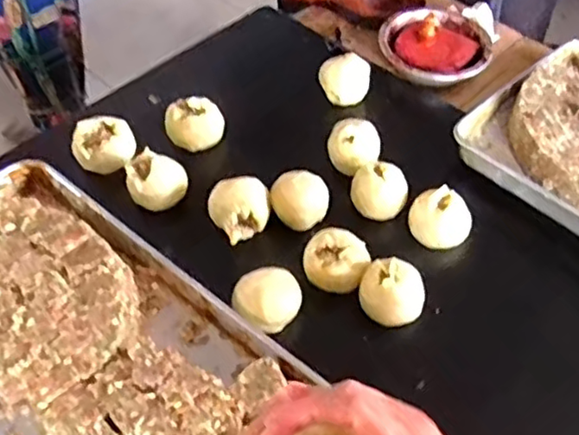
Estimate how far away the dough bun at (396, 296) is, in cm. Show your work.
Edges: (392, 256), (392, 327)
Real size ≈ 8.5 cm
Size in pixels = 327 − 256 = 71 px
Focal length ≈ 630 px
Distance = focal length × real size / size in pixels = 630 × 8.5 / 71 = 75.4 cm
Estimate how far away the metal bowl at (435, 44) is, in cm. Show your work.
Edges: (379, 44), (492, 44)
Real size ≈ 19.1 cm
Size in pixels = 492 − 379 = 113 px
Distance = focal length × real size / size in pixels = 630 × 19.1 / 113 = 106.5 cm
